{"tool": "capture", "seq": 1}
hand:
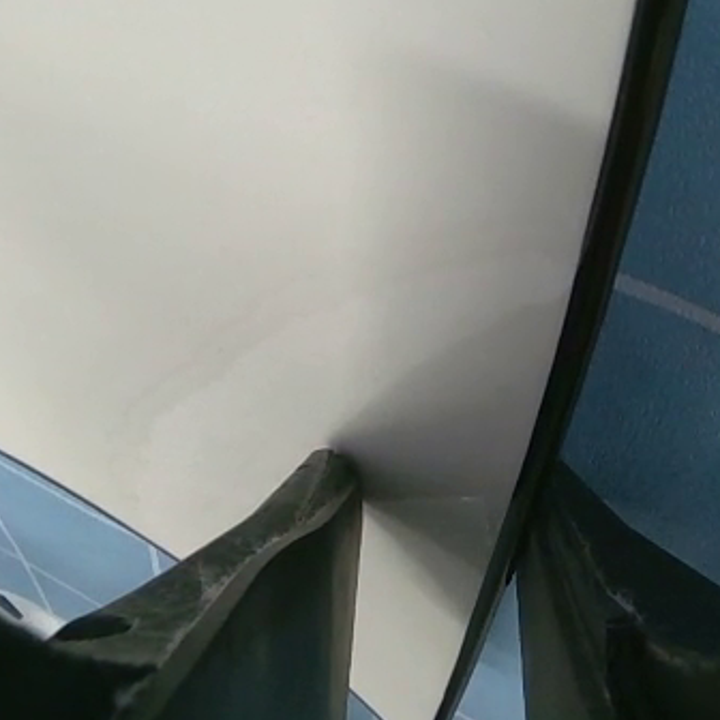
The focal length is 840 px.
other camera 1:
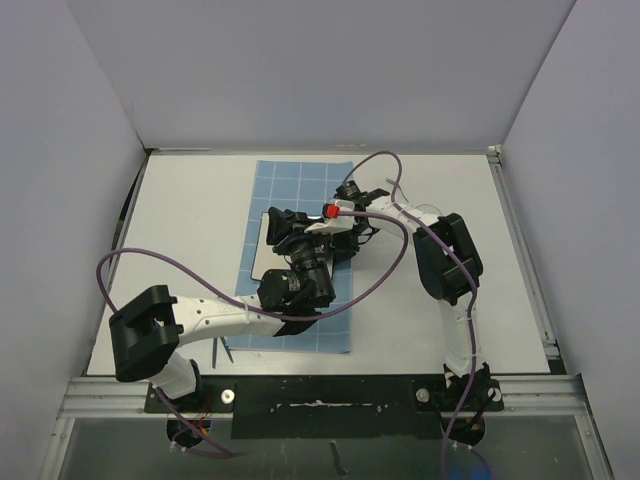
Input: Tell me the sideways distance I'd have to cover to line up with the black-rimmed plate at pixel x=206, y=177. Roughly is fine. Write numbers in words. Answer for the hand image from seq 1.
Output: left by thirty-six millimetres
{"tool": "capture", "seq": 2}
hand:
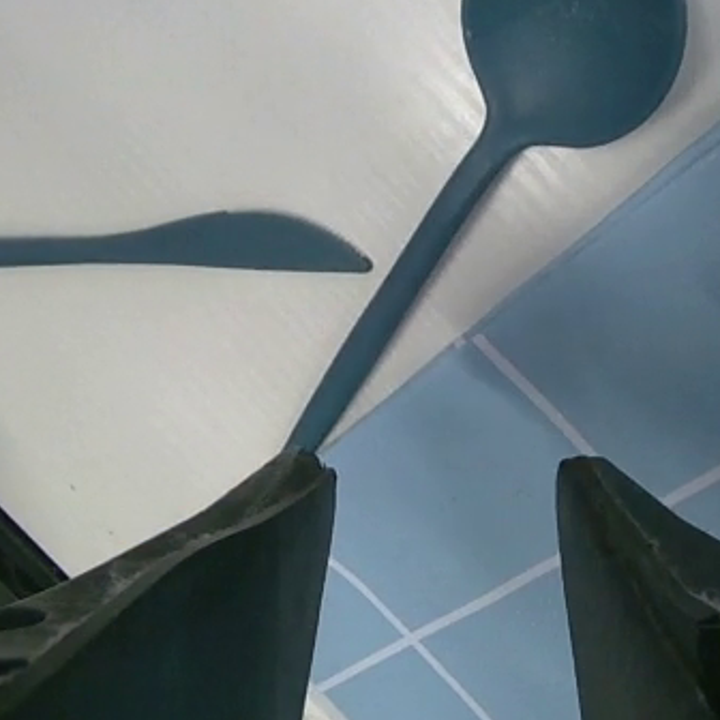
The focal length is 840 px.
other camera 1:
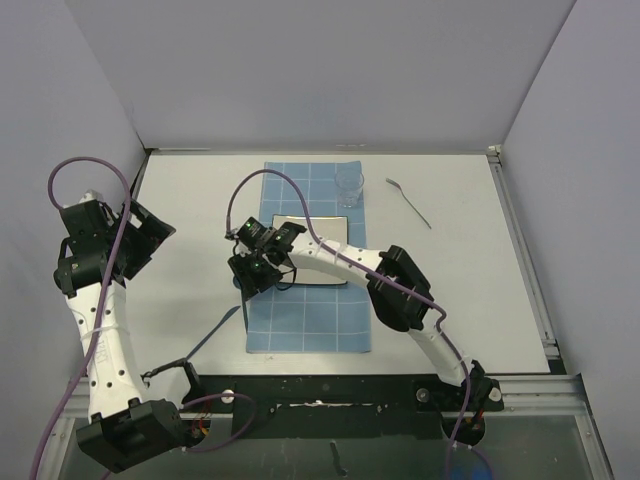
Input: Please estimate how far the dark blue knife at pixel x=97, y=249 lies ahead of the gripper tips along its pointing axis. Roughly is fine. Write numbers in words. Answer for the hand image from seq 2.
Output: seventy-eight millimetres
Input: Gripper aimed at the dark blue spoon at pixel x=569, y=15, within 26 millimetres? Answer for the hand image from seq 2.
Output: nope
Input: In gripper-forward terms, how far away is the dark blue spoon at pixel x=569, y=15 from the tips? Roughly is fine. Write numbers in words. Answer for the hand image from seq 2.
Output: sixty millimetres
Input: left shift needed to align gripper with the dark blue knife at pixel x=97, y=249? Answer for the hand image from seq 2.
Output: yep
